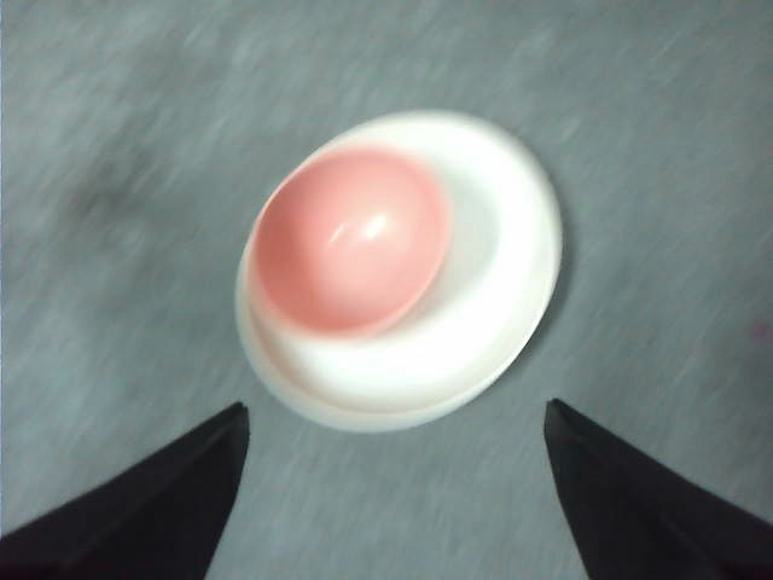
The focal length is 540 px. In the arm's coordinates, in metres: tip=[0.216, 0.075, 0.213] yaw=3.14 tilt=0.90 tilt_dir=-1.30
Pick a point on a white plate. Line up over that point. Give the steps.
White plate: at (404, 377)
Where the gripper would land: (511, 511)
Error right in the image ~ -0.056 m
Error up in the image ~ 0.075 m
Image right, in the arm's axes = (cos(yaw), sin(yaw)) = (cos(3.14), sin(3.14)) = (-1.000, 0.002)
Image up, in the arm's axes = (-sin(yaw), cos(yaw)) = (-0.002, -1.000)
Move = error right * image right + error up * image up = -0.056 * (-1.000, 0.002) + 0.075 * (-0.002, -1.000) = (0.056, -0.075) m
Goal = tip + move = (0.216, 0.075) + (0.056, -0.075) = (0.272, 0.000) m
Length of the move = sqrt(0.056**2 + (-0.075)**2) = 0.094 m
Lined up to begin with (within 0.02 m)? 0.094 >= 0.02, so no
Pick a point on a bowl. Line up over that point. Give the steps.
Bowl: at (353, 232)
Where the gripper would land: (511, 511)
Error right in the image ~ -0.091 m
Error up in the image ~ 0.182 m
Image right, in the arm's axes = (cos(yaw), sin(yaw)) = (cos(3.14), sin(3.14)) = (-1.000, 0.002)
Image up, in the arm's axes = (-sin(yaw), cos(yaw)) = (-0.002, -1.000)
Move = error right * image right + error up * image up = -0.091 * (-1.000, 0.002) + 0.182 * (-0.002, -1.000) = (0.091, -0.182) m
Goal = tip + move = (0.216, 0.075) + (0.091, -0.182) = (0.307, -0.107) m
Length of the move = sqrt(0.091**2 + (-0.182)**2) = 0.203 m
Lined up to begin with (within 0.02 m)? 0.203 >= 0.02, so no
